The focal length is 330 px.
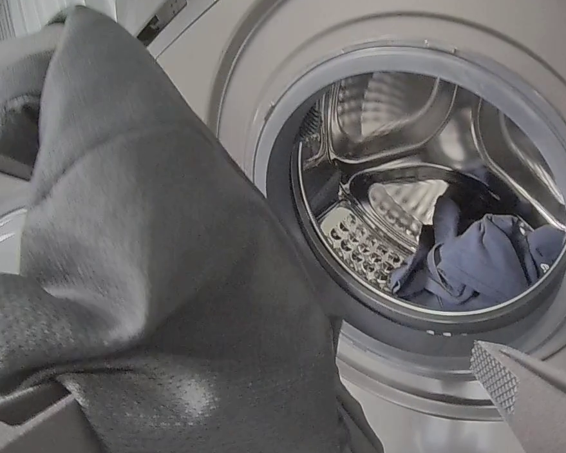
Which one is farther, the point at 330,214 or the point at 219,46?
the point at 330,214

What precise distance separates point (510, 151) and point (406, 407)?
376mm

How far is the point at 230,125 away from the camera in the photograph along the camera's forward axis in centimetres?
35.1

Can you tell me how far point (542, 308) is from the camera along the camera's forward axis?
0.240 meters

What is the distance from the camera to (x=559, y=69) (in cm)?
14.4

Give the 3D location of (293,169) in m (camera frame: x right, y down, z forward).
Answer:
(0.012, -0.068, 0.394)

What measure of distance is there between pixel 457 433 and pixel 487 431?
0.137 ft

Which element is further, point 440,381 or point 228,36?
point 440,381

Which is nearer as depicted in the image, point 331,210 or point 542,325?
point 542,325

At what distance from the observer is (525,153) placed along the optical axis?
15.72 inches

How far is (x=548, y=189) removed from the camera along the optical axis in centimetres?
40.7

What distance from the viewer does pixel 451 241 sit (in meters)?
0.450

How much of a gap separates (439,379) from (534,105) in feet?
0.956

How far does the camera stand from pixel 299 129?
1.124ft

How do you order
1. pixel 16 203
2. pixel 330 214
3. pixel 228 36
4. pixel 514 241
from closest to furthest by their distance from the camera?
1. pixel 228 36
2. pixel 16 203
3. pixel 514 241
4. pixel 330 214

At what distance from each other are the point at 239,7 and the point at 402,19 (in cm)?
14.6

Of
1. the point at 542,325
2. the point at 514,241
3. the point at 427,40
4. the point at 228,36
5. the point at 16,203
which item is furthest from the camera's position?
the point at 514,241

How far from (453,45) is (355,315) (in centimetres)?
31.4

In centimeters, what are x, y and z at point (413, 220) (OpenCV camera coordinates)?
(24.1, -0.7, 59.4)

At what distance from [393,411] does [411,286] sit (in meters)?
0.173

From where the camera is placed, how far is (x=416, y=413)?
370 millimetres

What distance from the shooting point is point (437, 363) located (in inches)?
12.42

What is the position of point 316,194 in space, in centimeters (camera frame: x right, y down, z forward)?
(5.6, -5.2, 55.9)
